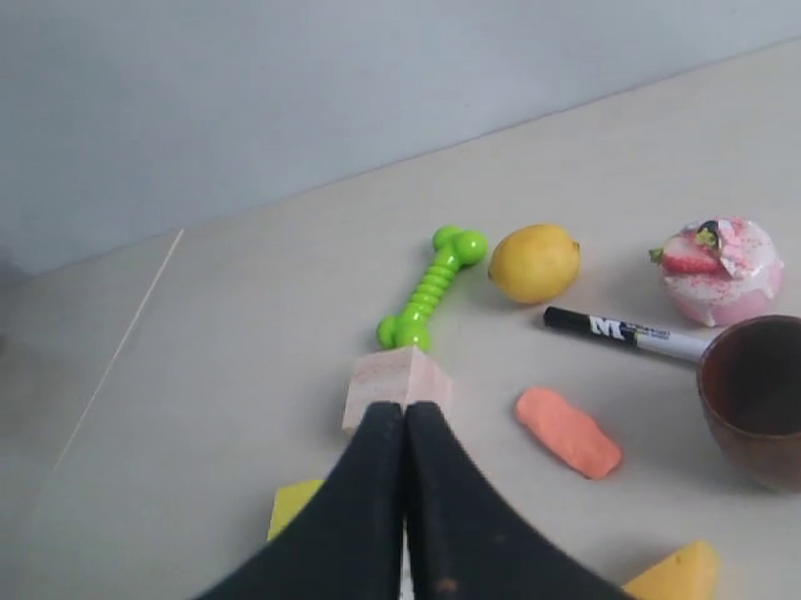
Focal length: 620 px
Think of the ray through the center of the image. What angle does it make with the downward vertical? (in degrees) 50 degrees
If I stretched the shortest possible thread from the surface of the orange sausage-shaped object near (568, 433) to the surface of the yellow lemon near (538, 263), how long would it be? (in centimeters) 7 centimeters
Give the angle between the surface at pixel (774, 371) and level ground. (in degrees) 66 degrees
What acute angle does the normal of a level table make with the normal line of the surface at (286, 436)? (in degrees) 0 degrees
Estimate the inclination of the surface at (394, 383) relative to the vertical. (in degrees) 89 degrees
